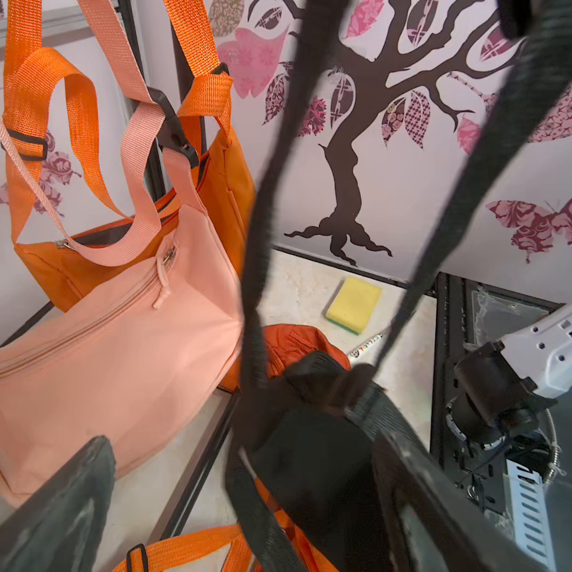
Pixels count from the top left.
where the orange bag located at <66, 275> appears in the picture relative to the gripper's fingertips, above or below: above
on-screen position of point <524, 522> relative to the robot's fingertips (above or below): below
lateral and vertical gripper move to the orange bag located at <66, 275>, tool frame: left: 17.4 cm and down: 5.8 cm
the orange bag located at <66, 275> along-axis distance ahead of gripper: 22.5 cm
